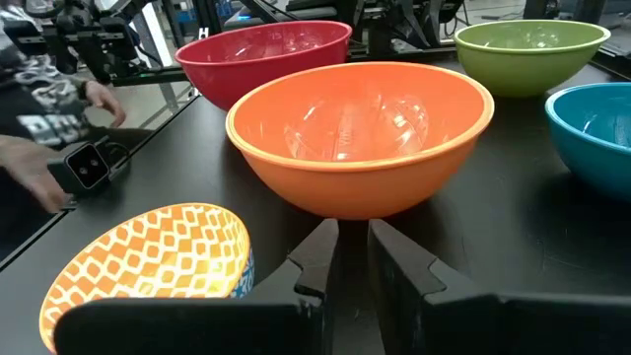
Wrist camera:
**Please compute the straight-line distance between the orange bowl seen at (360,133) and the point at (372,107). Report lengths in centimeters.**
Close to 3.3 centimetres.

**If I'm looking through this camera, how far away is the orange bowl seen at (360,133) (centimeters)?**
I'd estimate 35.9 centimetres.

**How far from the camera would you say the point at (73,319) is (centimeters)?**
The point at (73,319) sits about 3.5 centimetres away.

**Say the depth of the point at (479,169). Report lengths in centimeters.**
I'd estimate 34.4 centimetres.

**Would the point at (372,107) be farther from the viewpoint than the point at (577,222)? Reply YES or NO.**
YES.

